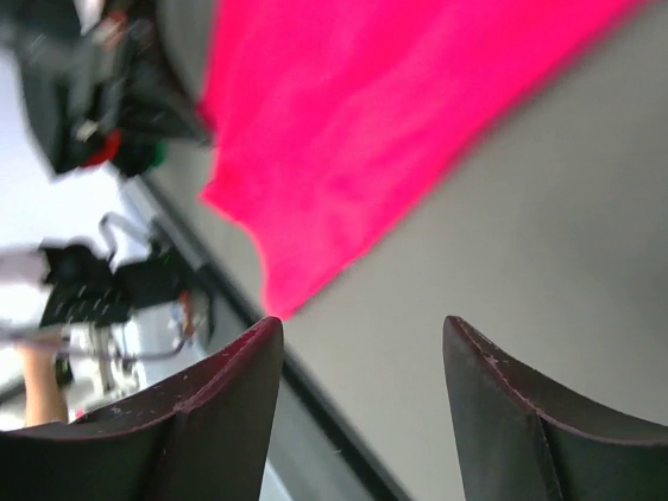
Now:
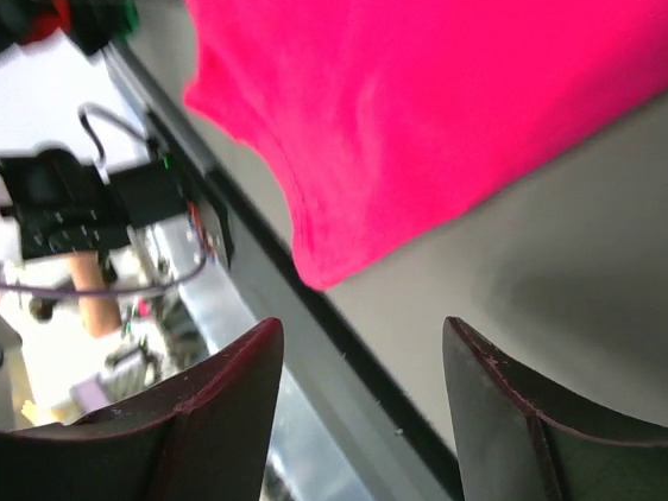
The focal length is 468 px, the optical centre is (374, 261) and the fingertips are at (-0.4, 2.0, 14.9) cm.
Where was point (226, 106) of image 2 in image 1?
[233, 197]
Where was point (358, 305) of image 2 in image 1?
[316, 347]
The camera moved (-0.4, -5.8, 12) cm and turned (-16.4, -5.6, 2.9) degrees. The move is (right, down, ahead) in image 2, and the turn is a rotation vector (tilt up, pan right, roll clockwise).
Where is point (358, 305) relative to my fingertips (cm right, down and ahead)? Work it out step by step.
Same point in image 1: (316, 347)
Lens distortion: small
With the camera's turn undone = (316, 347) rotated by (16.4, 5.6, -2.9) degrees = (364, 213)
Disparity in y = 213 − 305 = -92 px
Pixels from centre = 213 − 261 = -48 px
Depth = (focal length × move down − pixels from centre × move ahead) / disparity = (468 × (-5.8) − (-48) × 12) / (-92) = (-2714.4 − (-576)) / (-92) = -2138.4 / (-92) = 23.2 cm
Right of the camera = (x − centre x) × depth / focal length = (358 − 374) × 23.2 / 468 = -0.8 cm
Down from the camera = (y − centre y) × depth / focal length = (305 − 261) × 23.2 / 468 = 2.2 cm
Offset = (right, down, depth) − fingertips = (-0.8, 2.2, 23.2) − (-0.4, 2.0, 14.9) = (-0.4, 0.2, 8.3) cm
Between the fingers? no
